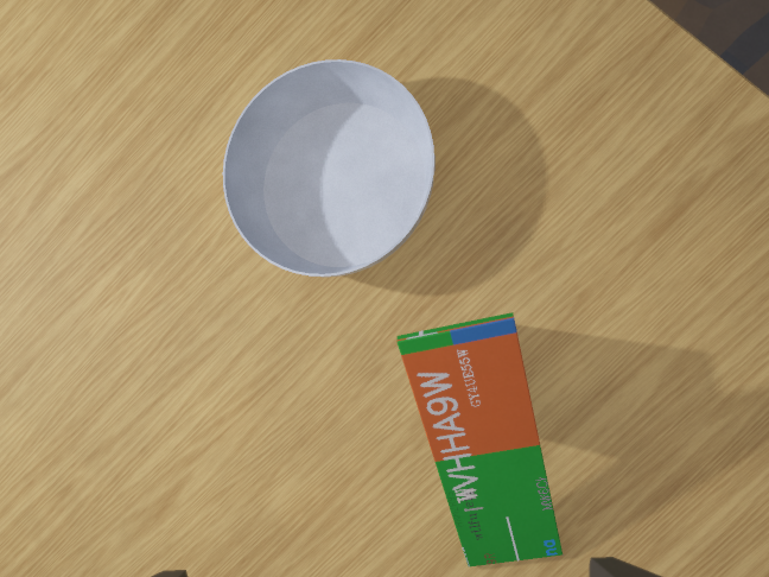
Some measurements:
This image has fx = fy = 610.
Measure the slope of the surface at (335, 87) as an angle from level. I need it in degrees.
Around 72 deg.
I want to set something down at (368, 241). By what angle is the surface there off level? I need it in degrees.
Around 0 deg.
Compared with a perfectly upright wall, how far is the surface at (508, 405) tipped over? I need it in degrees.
Around 55 deg.
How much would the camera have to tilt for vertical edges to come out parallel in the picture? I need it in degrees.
Around 76 deg.
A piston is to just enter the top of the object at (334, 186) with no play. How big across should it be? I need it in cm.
Around 11 cm.
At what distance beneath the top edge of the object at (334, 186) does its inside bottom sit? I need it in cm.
Around 3 cm.
